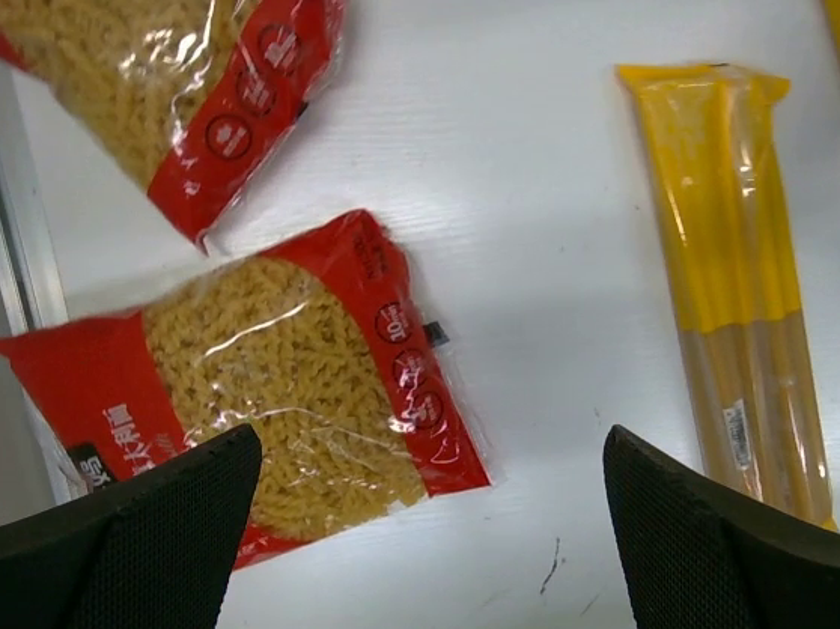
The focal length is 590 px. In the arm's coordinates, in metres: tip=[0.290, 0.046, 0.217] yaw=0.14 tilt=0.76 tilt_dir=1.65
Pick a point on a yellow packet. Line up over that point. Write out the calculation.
Yellow packet: at (703, 113)
Spot straight below the gripper: (423, 356)
Gap right in the picture ≈ 0.150 m
Gap up in the picture ≈ 0.131 m
Picture right, in the arm's axes = (cos(yaw), sin(yaw)) = (cos(0.14), sin(0.14)) = (0.990, 0.140)
Picture up, in the arm's axes = (-sin(yaw), cos(yaw)) = (-0.140, 0.990)
Move = gap right * picture right + gap up * picture up = 0.150 * (0.990, 0.140) + 0.131 * (-0.140, 0.990) = (0.130, 0.151) m
New position = tip + move = (0.290, 0.046) + (0.130, 0.151) = (0.420, 0.197) m
Length of the move = sqrt(0.130^2 + 0.151^2) = 0.199 m
Lined up before moving (within 0.02 m)? 0.199 >= 0.02, so no
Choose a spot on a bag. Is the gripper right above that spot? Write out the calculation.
Bag: at (298, 342)
Spot straight below the gripper: (423, 356)
Gap right in the picture ≈ -0.065 m
Gap up in the picture ≈ 0.008 m
Picture right, in the arm's axes = (cos(yaw), sin(yaw)) = (cos(0.14), sin(0.14)) = (0.990, 0.140)
Picture up, in the arm's axes = (-sin(yaw), cos(yaw)) = (-0.140, 0.990)
Move = gap right * picture right + gap up * picture up = -0.065 * (0.990, 0.140) + 0.008 * (-0.140, 0.990) = (-0.065, -0.001) m
New position = tip + move = (0.290, 0.046) + (-0.065, -0.001) = (0.225, 0.045) m
Length of the move = sqrt((-0.065)^2 + (-0.001)^2) = 0.065 m
Lined up (within 0.02 m)? 0.065 >= 0.02, so no
